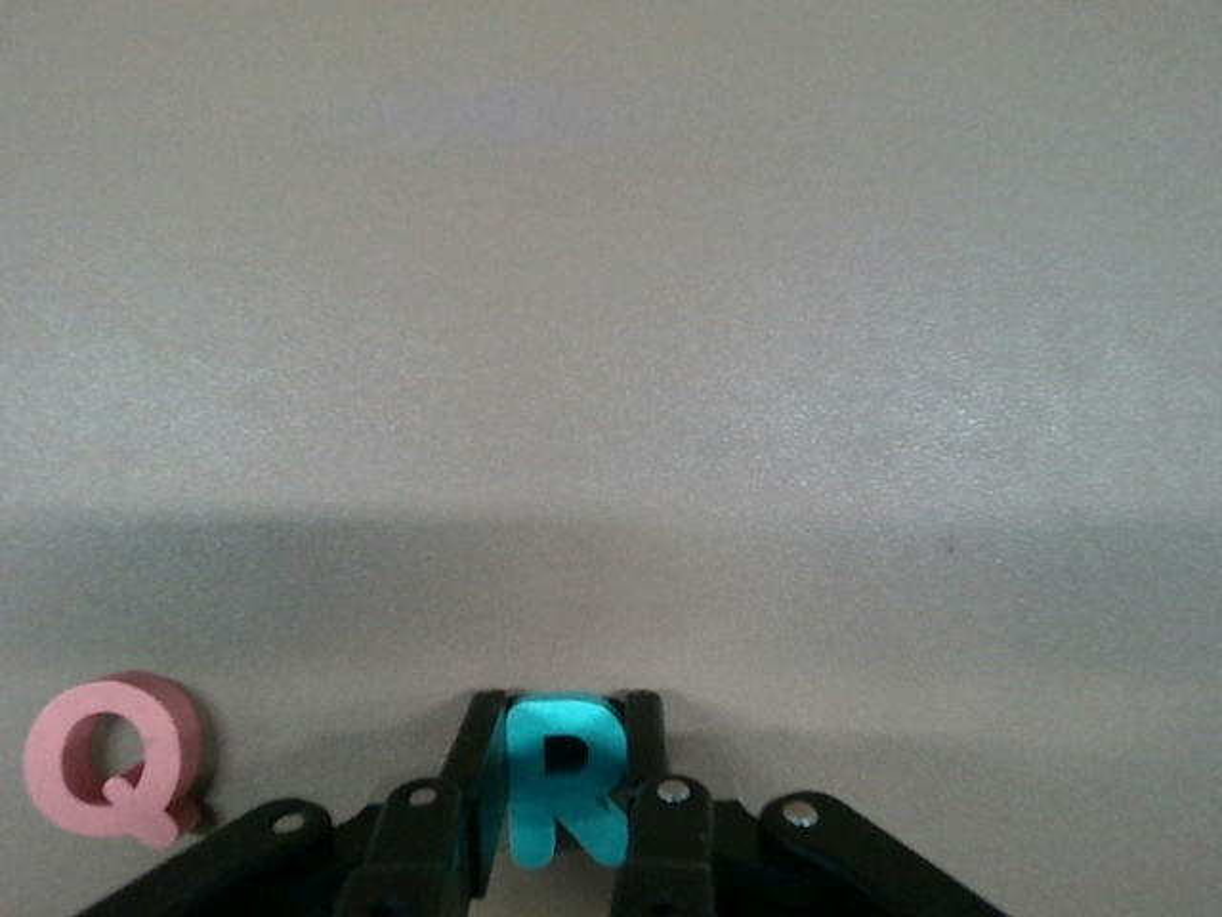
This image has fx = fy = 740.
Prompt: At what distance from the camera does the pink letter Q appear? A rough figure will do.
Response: About 152mm from the camera.

